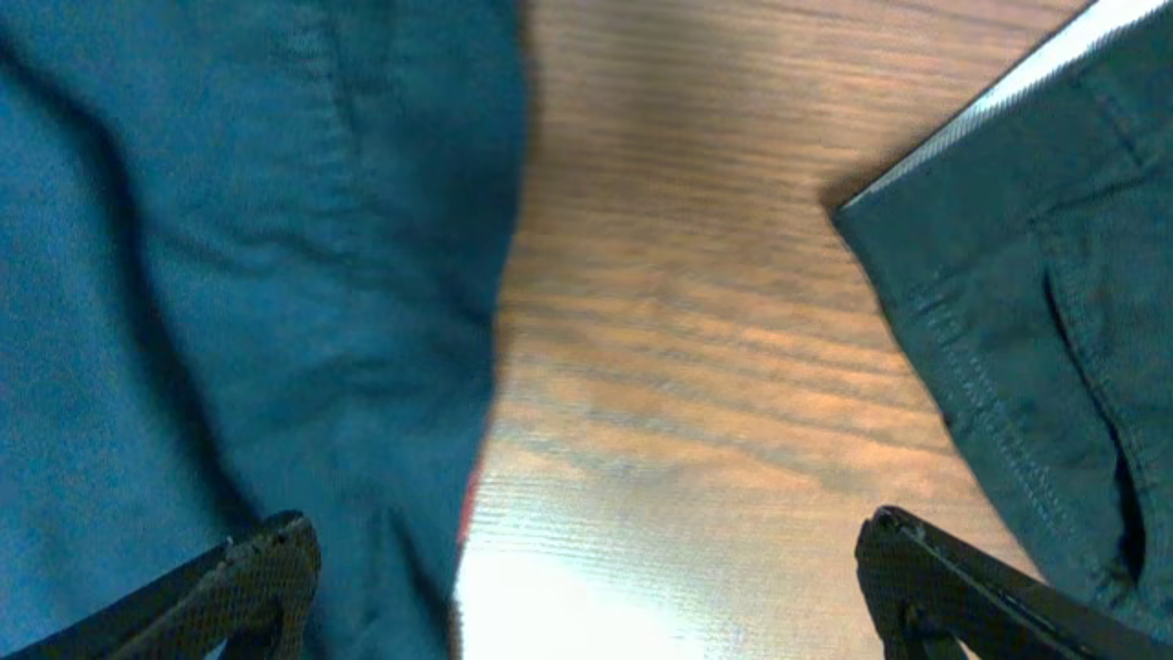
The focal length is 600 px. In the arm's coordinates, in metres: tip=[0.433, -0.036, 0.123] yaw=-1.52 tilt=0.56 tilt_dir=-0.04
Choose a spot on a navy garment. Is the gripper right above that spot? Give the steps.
Navy garment: pixel (263, 145)
Spot straight below the gripper: (568, 453)
Error right in the image ≈ -0.092 m
Error up in the image ≈ 0.096 m
Image right, in the arm's axes = (cos(yaw), sin(yaw)) = (cos(-1.52), sin(-1.52)) = (0.051, -0.999)
Image up, in the arm's axes = (-sin(yaw), cos(yaw)) = (0.999, 0.051)
Move = error right · image right + error up · image up = -0.092 · (0.051, -0.999) + 0.096 · (0.999, 0.051) = (0.091, 0.097) m
Goal = tip + move = (0.433, -0.036) + (0.091, 0.097) = (0.524, 0.061) m
Length of the move = √(0.091² + 0.097²) = 0.133 m
Lined up (within 0.02 m)? 0.133 ≥ 0.02, so no
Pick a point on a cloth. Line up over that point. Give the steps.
Cloth: pixel (1012, 241)
Spot straight below the gripper: (568, 453)
Error right in the image ≈ 0.178 m
Error up in the image ≈ 0.084 m
Image right, in the arm's axes = (cos(yaw), sin(yaw)) = (cos(-1.52), sin(-1.52)) = (0.051, -0.999)
Image up, in the arm's axes = (-sin(yaw), cos(yaw)) = (0.999, 0.051)
Move = error right · image right + error up · image up = 0.178 · (0.051, -0.999) + 0.084 · (0.999, 0.051) = (0.093, -0.174) m
Goal = tip + move = (0.433, -0.036) + (0.093, -0.174) = (0.526, -0.210) m
Length of the move = √(0.093² + (-0.174)²) = 0.197 m
Lined up already (within 0.02 m)? 0.197 ≥ 0.02, so no
